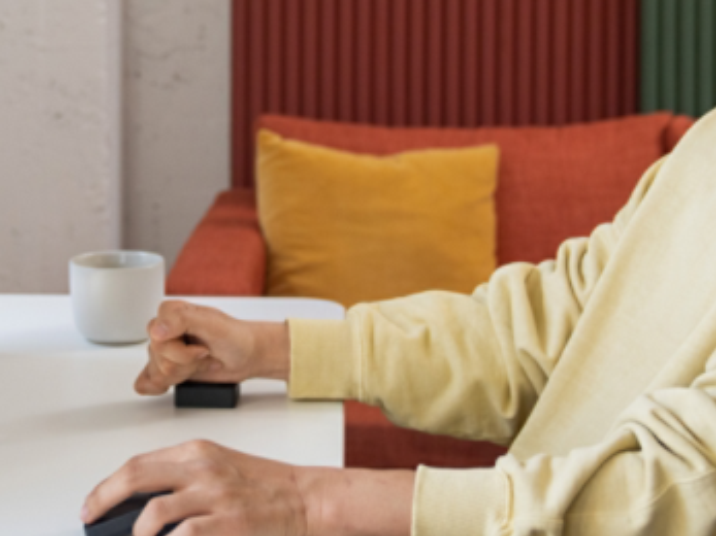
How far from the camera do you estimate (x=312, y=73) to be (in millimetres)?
3600

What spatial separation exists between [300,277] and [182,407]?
157cm

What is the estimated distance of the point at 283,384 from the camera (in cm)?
157

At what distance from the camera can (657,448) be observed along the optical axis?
1.09 metres

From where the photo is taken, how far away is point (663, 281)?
4.75 feet

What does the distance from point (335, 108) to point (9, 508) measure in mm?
2502

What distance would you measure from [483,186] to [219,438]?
182 cm

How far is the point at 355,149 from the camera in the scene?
3.23 metres

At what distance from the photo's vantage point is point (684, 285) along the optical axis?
1.41 meters

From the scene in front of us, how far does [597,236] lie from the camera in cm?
162

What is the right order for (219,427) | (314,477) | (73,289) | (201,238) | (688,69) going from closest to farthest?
(314,477) → (219,427) → (73,289) → (201,238) → (688,69)

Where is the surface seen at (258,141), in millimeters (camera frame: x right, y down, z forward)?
(-196, -251, 3158)

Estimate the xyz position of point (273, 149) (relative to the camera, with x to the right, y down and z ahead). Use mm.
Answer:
(-166, -233, 3127)

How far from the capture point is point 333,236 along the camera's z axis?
9.95 feet

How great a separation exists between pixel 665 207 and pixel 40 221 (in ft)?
6.66

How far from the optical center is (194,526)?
3.58 ft

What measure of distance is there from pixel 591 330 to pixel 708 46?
223 cm

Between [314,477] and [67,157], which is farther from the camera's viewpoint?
[67,157]

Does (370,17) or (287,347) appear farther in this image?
(370,17)

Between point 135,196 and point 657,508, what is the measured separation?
2.75 meters

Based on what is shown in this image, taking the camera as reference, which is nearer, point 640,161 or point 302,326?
point 302,326

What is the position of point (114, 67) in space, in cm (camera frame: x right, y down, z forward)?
(-51, -43, 339)

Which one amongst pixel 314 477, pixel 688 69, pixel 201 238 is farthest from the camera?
pixel 688 69
